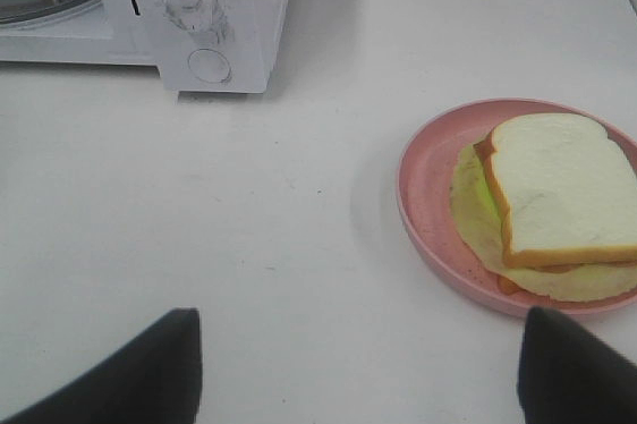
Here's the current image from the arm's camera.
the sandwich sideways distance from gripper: Right: 13.5 cm.
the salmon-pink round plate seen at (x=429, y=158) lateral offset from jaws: Right: 6.3 cm.
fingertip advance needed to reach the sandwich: 25.6 cm.
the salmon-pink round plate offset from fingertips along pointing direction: 35.2 cm.
